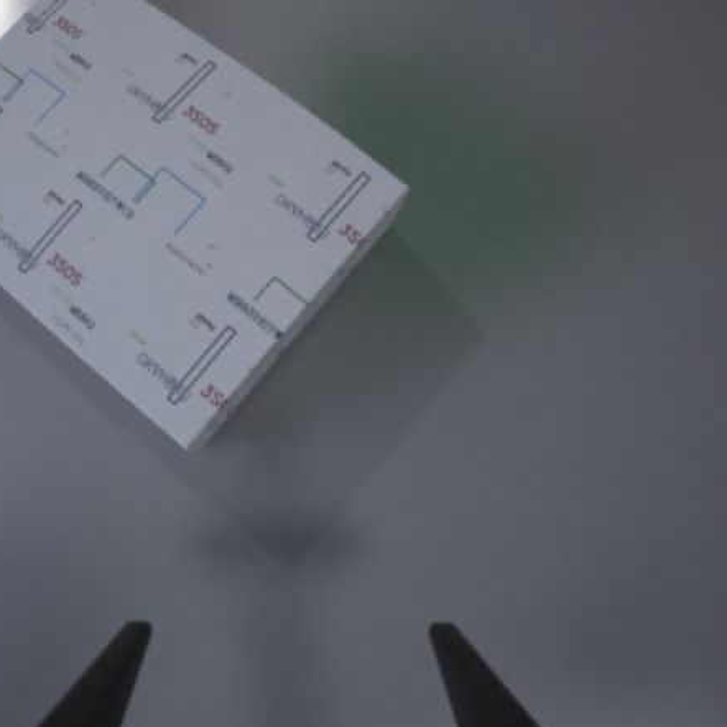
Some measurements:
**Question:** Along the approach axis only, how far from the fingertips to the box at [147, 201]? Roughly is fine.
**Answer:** 67 mm

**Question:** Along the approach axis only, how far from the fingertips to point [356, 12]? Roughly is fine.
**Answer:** 128 mm

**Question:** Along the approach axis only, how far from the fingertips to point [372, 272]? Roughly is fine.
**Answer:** 104 mm

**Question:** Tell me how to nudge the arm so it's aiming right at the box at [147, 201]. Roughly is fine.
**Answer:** Left 44 mm and up 103 mm

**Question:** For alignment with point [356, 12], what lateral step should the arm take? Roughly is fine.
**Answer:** Right 26 mm

